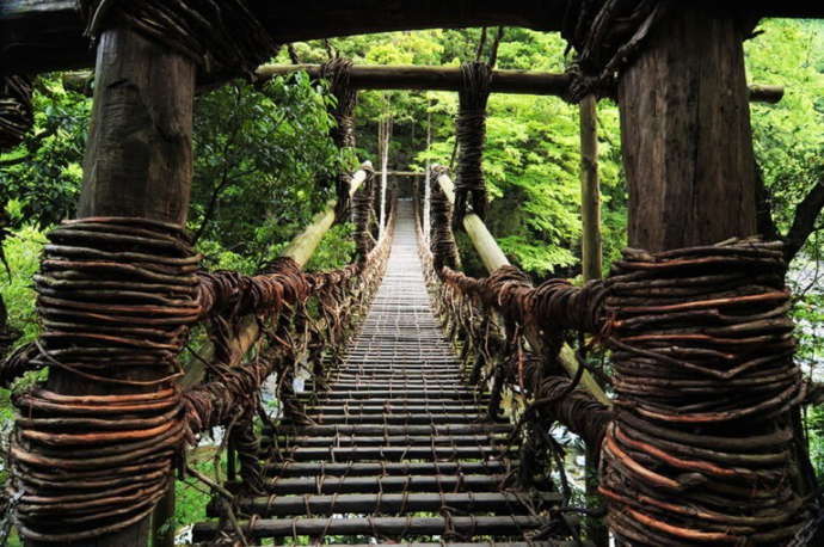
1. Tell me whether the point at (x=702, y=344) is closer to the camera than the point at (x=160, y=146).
Yes.
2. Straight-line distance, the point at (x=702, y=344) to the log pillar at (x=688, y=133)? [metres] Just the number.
0.7
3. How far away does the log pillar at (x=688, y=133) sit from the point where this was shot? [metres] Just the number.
1.5
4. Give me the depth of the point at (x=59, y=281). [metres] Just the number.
1.6
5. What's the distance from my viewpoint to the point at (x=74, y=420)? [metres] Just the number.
1.5
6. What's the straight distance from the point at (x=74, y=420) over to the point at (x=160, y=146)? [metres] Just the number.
0.9
